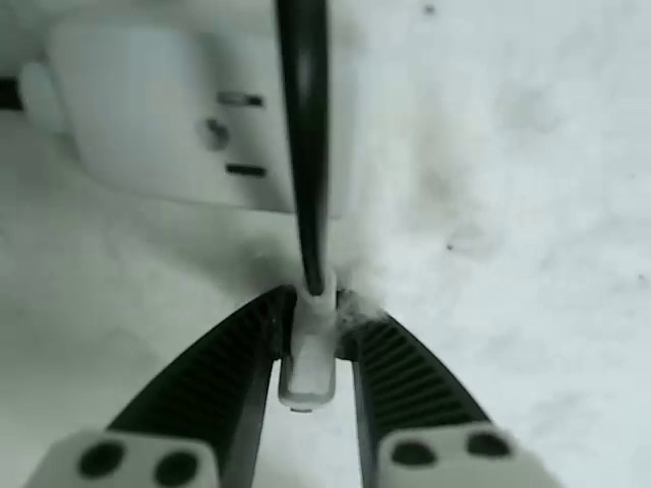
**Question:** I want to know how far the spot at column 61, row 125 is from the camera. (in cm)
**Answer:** I'd estimate 7.7 centimetres.

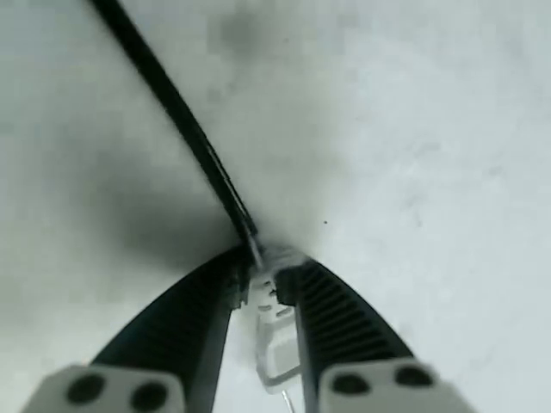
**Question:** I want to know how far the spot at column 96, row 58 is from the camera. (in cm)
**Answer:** I'd estimate 8.0 centimetres.

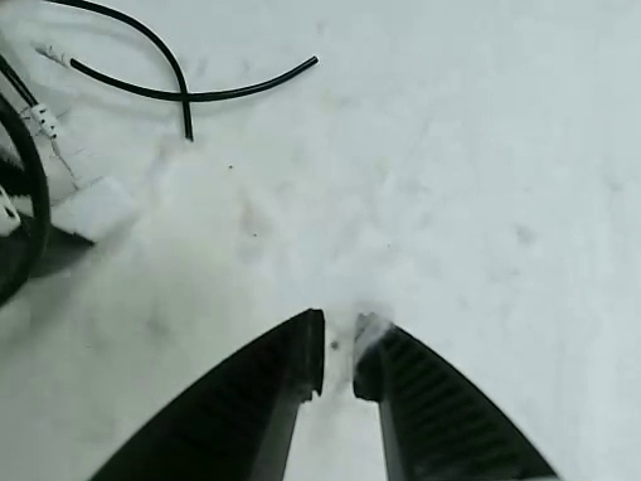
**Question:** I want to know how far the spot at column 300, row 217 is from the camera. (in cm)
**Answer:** I'd estimate 26.3 centimetres.

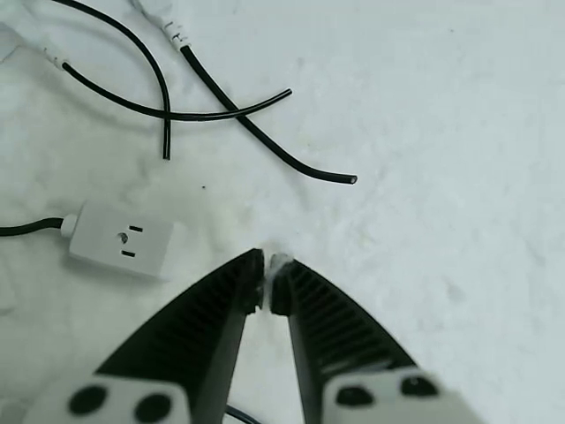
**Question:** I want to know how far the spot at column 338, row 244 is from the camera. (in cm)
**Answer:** I'd estimate 20.7 centimetres.

